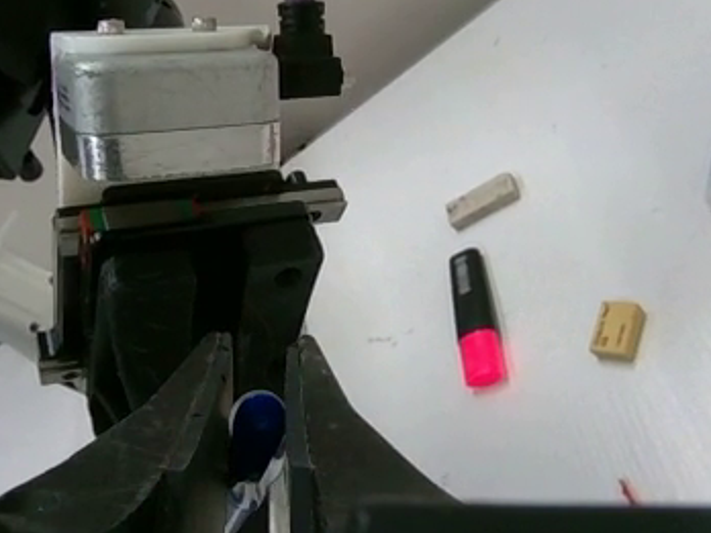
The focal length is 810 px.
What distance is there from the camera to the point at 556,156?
58.3 cm

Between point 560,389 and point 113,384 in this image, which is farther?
point 560,389

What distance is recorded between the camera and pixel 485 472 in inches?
19.54

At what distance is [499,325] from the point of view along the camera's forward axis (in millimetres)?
542

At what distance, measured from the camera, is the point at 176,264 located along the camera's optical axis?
0.650ft

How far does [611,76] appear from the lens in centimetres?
58.6

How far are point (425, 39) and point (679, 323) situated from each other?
0.42m

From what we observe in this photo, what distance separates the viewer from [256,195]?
0.717 feet

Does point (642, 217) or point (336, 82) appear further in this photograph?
point (642, 217)

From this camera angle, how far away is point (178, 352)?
0.693 ft

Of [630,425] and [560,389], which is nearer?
[630,425]

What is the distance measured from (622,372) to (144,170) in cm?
38.0

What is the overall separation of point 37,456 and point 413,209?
0.49 meters

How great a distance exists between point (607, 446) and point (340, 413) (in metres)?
0.39

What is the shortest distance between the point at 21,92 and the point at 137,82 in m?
0.15

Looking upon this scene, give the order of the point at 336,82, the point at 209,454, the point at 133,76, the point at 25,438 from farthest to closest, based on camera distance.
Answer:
the point at 25,438
the point at 336,82
the point at 133,76
the point at 209,454

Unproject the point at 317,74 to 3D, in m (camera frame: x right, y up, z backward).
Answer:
(-0.008, 0.041, -0.168)

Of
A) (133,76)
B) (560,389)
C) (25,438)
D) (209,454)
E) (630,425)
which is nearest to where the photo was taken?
(209,454)

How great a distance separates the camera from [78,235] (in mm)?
203

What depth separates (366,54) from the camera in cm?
78.8

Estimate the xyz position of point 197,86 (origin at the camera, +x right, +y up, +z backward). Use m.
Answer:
(-0.031, 0.035, -0.152)

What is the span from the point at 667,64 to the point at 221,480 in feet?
1.73

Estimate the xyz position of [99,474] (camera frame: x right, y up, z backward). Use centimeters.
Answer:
(-2.6, -2.1, -8.1)
